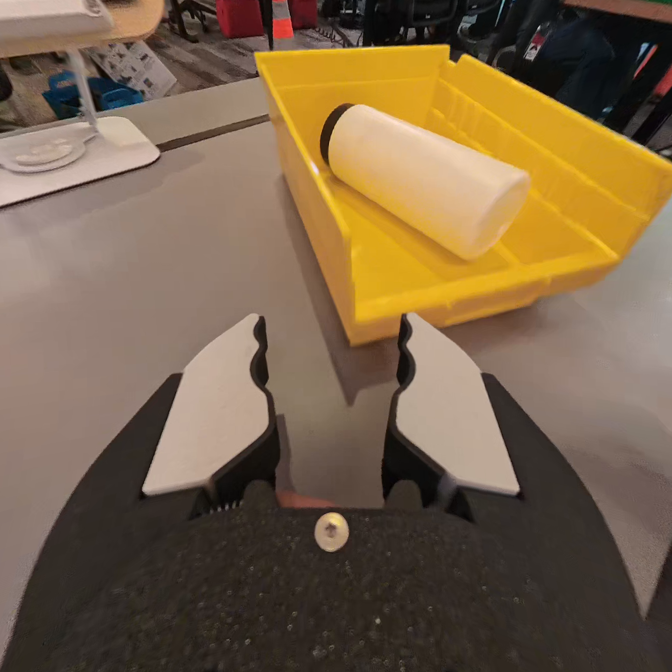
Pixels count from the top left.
Prompt: Does the surface at (243, 429) or the surface at (658, 301) sit farther from the camera?
A. the surface at (243, 429)
B. the surface at (658, 301)
Response: B

Prompt: How far apart, point to point, are the surface at (290, 368) and the surface at (377, 167)?
A. 11.3 centimetres
B. 19.9 centimetres
C. 6.4 centimetres
Response: B

Prompt: Verify: the surface at (290, 368) has smaller depth from the camera than the surface at (376, 242).
A. No
B. Yes
Response: B

Prompt: Can you tell how far the surface at (377, 167) is from the camera?
A. 37.1 centimetres
B. 25.9 centimetres
C. 18.0 centimetres
Response: B

